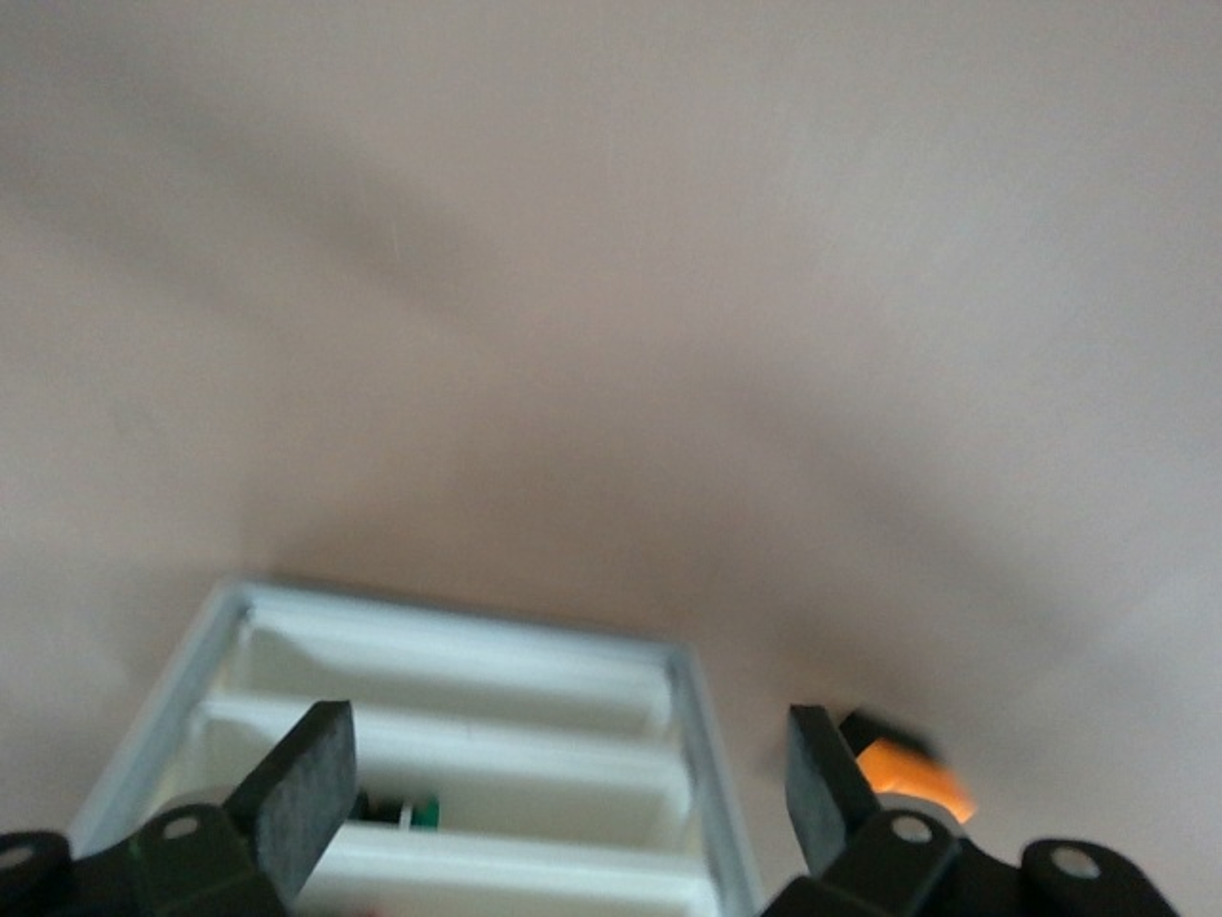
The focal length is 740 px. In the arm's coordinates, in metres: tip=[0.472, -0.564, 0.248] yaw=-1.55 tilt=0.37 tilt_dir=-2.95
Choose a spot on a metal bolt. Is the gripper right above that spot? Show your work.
Metal bolt: at (1072, 860)
Where the gripper would land: (562, 374)
Error right in the picture ≈ 0.067 m
Error up in the picture ≈ 0.038 m (measured in the arm's xy plane; from this camera angle, the point appears below the landing spot)
Picture right, in the arm's axes = (cos(yaw), sin(yaw)) = (cos(-1.55), sin(-1.55)) = (0.021, -1.000)
Picture up, in the arm's axes = (-sin(yaw), cos(yaw)) = (1.000, 0.021)
Move = error right * picture right + error up * picture up = 0.067 * (0.021, -1.000) + 0.038 * (1.000, 0.021) = (0.039, -0.066) m
Goal = tip + move = (0.472, -0.564) + (0.039, -0.066) = (0.511, -0.630) m
Length of the move = sqrt(0.039^2 + (-0.066)^2) = 0.077 m
Lined up (within 0.02 m)? 0.077 >= 0.02, so no
